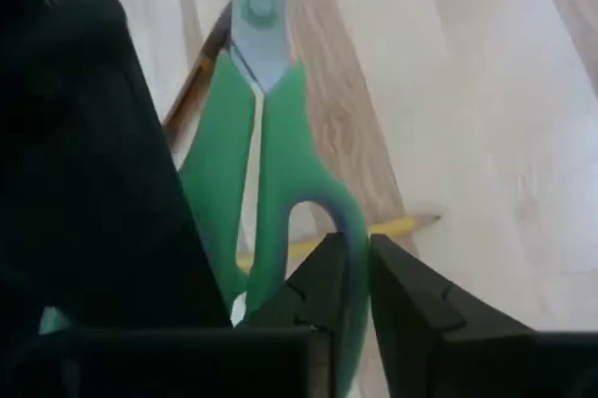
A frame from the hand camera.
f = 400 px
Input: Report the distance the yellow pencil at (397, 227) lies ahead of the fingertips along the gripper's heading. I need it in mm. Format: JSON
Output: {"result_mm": 70}
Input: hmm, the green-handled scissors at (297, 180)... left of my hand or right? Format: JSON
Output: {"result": "left"}
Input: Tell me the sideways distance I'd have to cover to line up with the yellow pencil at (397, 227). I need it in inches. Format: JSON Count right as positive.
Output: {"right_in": 1.0}
